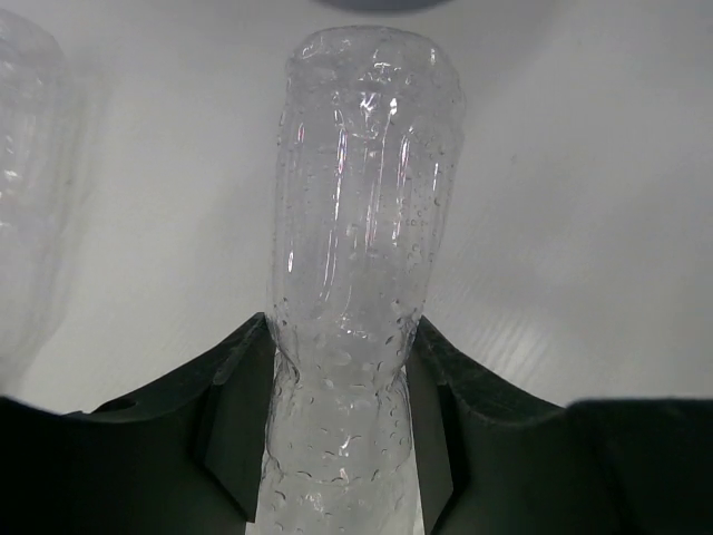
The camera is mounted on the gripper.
[request] depth from camera for the point at [187, 381]
Report lengths in inches. Round it. Don't use digits.
[reply] three inches
[request] Where along the depth axis is the point at [323, 247], counting from the camera? Report lengths in inches. Round it. Don't use digits.
[reply] seven inches
[request] Could you check which is nearer to the camera, the point at [318, 513] or the point at [499, 109]?
[reply] the point at [318, 513]
[request] Looking at this photo, what's the depth of the point at [486, 177]? Report lengths in inches. Round it. Don't use digits.
[reply] ten inches
[request] camera to the point at [492, 175] distance pls
Report lengths in inches. Round it. Don't use digits.
[reply] ten inches
